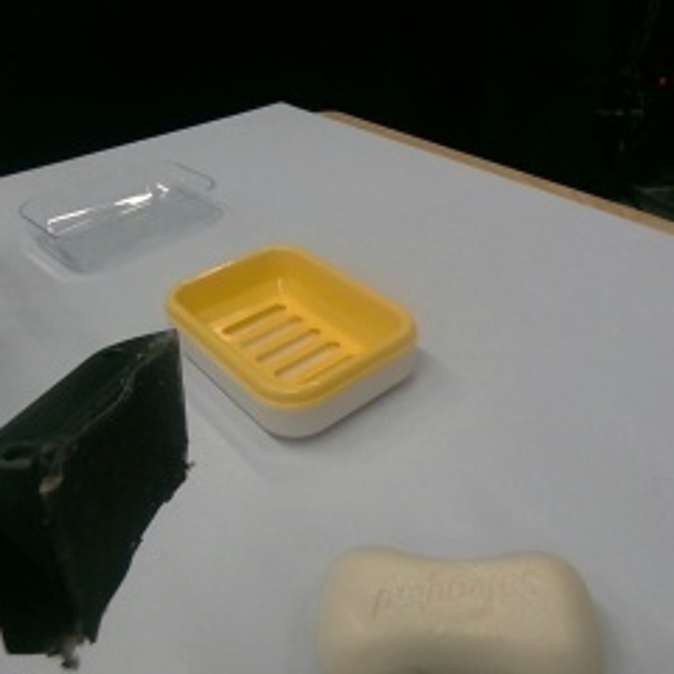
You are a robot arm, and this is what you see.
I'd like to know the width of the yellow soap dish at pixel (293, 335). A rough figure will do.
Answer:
96 mm
